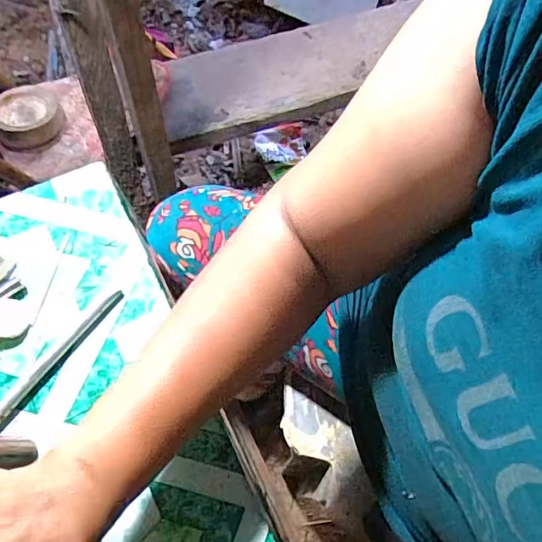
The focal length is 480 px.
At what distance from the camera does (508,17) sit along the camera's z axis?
0.176 metres

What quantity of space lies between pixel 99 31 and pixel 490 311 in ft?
1.841

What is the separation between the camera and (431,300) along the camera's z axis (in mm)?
259

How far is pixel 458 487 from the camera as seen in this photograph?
25.2 cm

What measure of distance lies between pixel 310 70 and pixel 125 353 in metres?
0.670

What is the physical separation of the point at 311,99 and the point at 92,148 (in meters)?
0.391

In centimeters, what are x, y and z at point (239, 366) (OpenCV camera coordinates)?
(-1.9, 6.2, 30.9)

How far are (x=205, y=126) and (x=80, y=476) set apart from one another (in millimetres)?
683

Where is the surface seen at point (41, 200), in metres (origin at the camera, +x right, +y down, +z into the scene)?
(-0.210, -0.064, 0.457)

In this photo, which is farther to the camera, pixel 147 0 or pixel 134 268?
pixel 147 0

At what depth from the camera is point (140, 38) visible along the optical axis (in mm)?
603

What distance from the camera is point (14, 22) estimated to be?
3.935 ft

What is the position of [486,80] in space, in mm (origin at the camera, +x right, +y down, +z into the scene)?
(87, -77, 193)

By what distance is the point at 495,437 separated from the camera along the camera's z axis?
22.6cm

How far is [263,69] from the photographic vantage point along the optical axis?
888 mm

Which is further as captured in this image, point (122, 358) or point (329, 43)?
point (329, 43)

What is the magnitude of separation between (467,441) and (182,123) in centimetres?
73.1

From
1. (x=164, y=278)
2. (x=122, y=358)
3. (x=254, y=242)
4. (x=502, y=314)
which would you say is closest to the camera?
(x=502, y=314)

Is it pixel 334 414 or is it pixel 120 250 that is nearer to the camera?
pixel 120 250

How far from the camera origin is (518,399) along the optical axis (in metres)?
0.214

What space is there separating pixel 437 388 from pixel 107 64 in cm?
57.8

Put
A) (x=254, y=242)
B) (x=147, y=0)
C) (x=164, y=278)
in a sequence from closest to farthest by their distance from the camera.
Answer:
(x=254, y=242) → (x=164, y=278) → (x=147, y=0)

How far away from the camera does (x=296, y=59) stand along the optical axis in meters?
0.894
